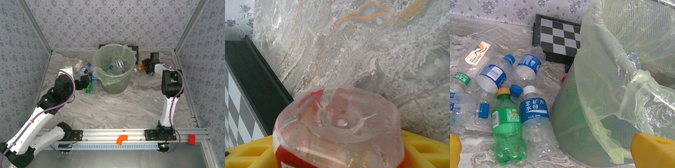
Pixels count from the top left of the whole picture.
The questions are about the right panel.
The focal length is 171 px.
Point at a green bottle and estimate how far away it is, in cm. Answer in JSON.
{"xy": [507, 129], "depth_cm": 32.5}
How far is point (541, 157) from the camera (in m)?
0.364
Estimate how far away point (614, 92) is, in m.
0.163
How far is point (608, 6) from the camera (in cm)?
27.5
